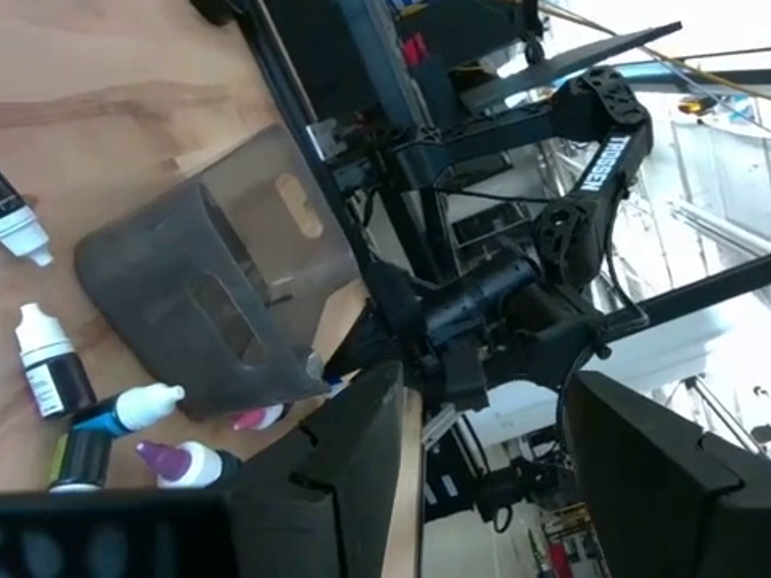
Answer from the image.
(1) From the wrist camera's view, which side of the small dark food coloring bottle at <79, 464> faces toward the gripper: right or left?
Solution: right
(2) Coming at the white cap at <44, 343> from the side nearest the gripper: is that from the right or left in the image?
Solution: right
